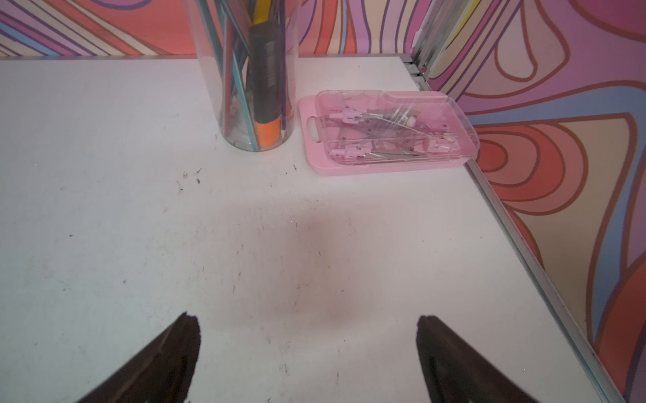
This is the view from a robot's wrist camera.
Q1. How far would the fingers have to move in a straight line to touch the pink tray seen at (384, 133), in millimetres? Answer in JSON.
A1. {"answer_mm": 236}

